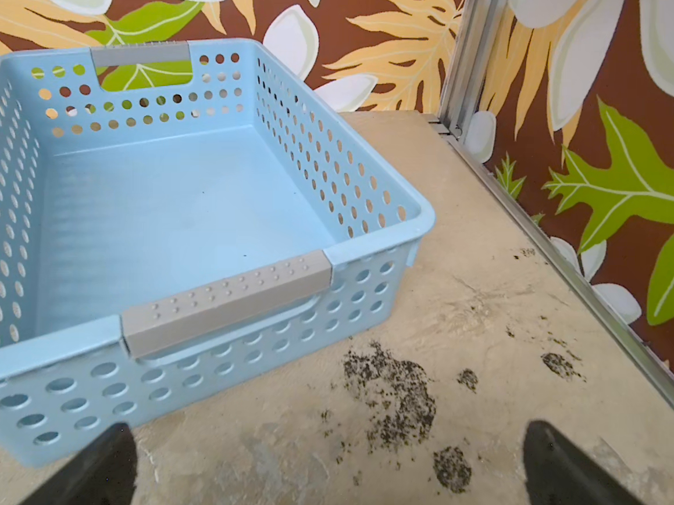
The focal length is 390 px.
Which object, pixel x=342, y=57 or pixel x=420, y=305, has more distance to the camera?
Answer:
pixel x=342, y=57
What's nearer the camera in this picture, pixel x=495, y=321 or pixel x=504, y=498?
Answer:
pixel x=504, y=498
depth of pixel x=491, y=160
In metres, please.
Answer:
0.494 m
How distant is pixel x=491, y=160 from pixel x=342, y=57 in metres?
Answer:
0.221 m
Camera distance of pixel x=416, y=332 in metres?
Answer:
0.249 m
